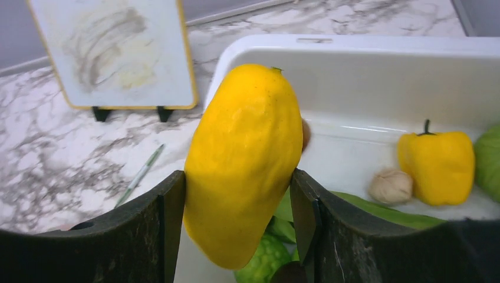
the long yellow toy fruit at (243, 155) real-world length: 10.9 cm
the long yellow toy fruit at (243, 155) breadth: 5.9 cm
farther target (the garlic bulb at (390, 190), the long yellow toy fruit at (243, 155)): the garlic bulb
the yellow pepper at (436, 159) to the long yellow toy fruit at (243, 155) straight line: 25.8 cm
